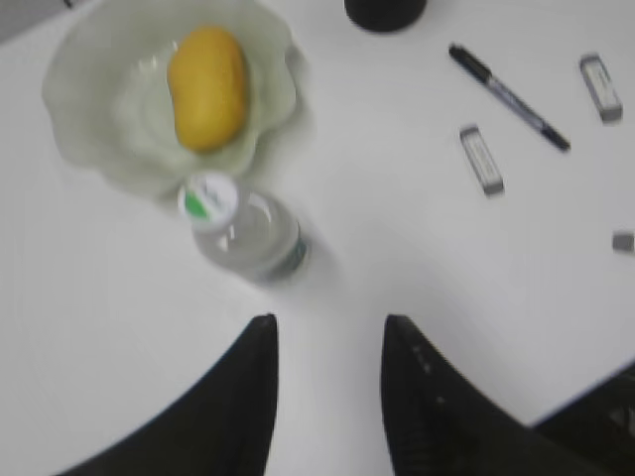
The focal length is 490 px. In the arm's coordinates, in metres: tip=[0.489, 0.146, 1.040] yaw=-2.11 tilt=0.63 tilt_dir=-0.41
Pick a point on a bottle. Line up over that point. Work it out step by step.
Bottle: at (245, 232)
Going straight down, the gripper lands at: (352, 354)
Gap right in the image ≈ -0.055 m
Gap up in the image ≈ 0.065 m
Image right, in the arm's axes = (cos(yaw), sin(yaw)) = (cos(-2.11), sin(-2.11)) = (-0.513, -0.858)
Image up, in the arm's axes = (-sin(yaw), cos(yaw)) = (0.858, -0.513)
Move = gap right × image right + gap up × image up = -0.055 × (-0.513, -0.858) + 0.065 × (0.858, -0.513) = (0.084, 0.014) m
Target = tip + move = (0.489, 0.146) + (0.084, 0.014) = (0.573, 0.160) m
Length of the move = √(0.084² + 0.014²) = 0.085 m
Lined up before the move (within 0.02 m)? 0.085 ≥ 0.02, so no
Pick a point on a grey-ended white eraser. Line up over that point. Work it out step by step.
Grey-ended white eraser: at (622, 238)
Going straight down, the gripper lands at: (352, 354)
Gap right in the image ≈ 0.203 m
Gap up in the image ≈ 0.088 m
Image right, in the arm's axes = (cos(yaw), sin(yaw)) = (cos(-2.11), sin(-2.11)) = (-0.513, -0.858)
Image up, in the arm's axes = (-sin(yaw), cos(yaw)) = (0.858, -0.513)
Move = gap right × image right + gap up × image up = 0.203 × (-0.513, -0.858) + 0.088 × (0.858, -0.513) = (-0.029, -0.219) m
Target = tip + move = (0.489, 0.146) + (-0.029, -0.219) = (0.460, -0.073) m
Length of the move = √((-0.029)² + (-0.219)²) = 0.221 m
Lined up before the move (within 0.02 m)? 0.221 ≥ 0.02, so no
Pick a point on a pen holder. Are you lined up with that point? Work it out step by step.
Pen holder: at (375, 15)
Going straight down, the gripper lands at: (352, 354)
Gap right in the image ≈ 0.021 m
Gap up in the image ≈ 0.294 m
Image right, in the arm's axes = (cos(yaw), sin(yaw)) = (cos(-2.11), sin(-2.11)) = (-0.513, -0.858)
Image up, in the arm's axes = (-sin(yaw), cos(yaw)) = (0.858, -0.513)
Move = gap right × image right + gap up × image up = 0.021 × (-0.513, -0.858) + 0.294 × (0.858, -0.513) = (0.241, -0.169) m
Target = tip + move = (0.489, 0.146) + (0.241, -0.169) = (0.730, -0.023) m
Length of the move = √(0.241² + (-0.169)²) = 0.294 m
Lined up (within 0.02 m)? 0.294 ≥ 0.02, so no
